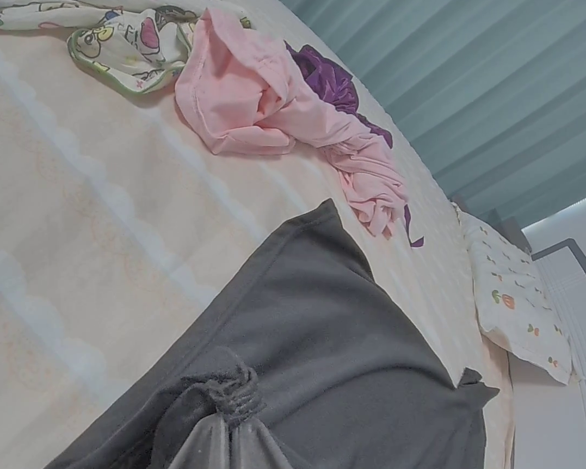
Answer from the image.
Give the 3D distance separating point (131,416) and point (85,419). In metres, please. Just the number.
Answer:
0.023
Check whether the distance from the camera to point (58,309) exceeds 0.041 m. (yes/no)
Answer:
Yes
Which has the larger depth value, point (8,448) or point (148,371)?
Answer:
point (148,371)
